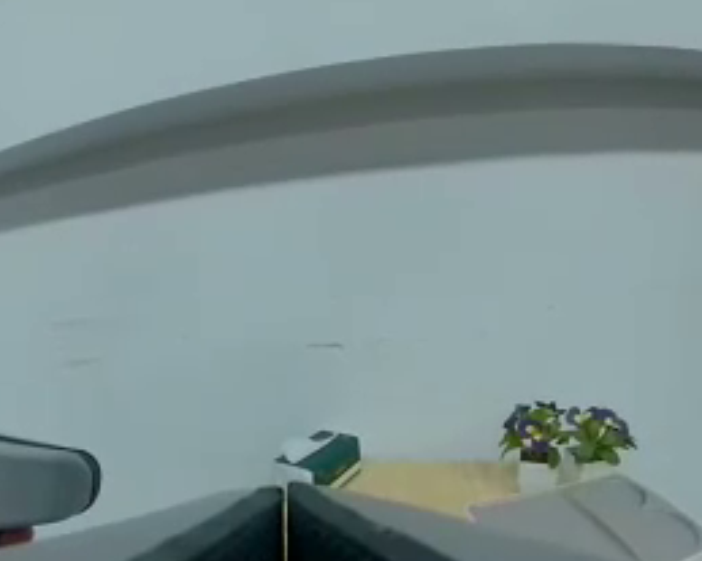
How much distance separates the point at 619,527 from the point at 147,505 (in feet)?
3.18

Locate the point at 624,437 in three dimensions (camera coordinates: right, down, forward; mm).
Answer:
(429, 237, 564)

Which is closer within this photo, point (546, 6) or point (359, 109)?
point (546, 6)

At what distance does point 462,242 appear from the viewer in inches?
30.71

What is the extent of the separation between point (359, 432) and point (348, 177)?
511 mm

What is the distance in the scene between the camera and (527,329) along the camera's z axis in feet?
2.54

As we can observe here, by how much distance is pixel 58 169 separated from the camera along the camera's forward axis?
842 mm

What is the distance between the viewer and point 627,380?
0.76 m

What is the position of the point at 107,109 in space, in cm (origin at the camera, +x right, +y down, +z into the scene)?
(-45.4, -33.1, 66.0)

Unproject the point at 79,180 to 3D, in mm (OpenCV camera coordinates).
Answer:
(-643, -248, 838)

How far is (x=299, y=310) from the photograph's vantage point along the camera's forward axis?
2.656 ft

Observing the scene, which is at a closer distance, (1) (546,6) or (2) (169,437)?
(1) (546,6)

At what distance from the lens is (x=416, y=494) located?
656mm

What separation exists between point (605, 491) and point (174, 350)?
0.82m

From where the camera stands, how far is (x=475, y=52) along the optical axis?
0.63 meters

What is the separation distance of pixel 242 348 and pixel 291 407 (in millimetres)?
161

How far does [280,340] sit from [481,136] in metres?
0.56

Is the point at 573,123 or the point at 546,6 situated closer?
the point at 546,6

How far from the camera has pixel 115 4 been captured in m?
0.65

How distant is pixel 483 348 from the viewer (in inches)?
30.80

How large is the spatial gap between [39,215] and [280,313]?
0.69 meters
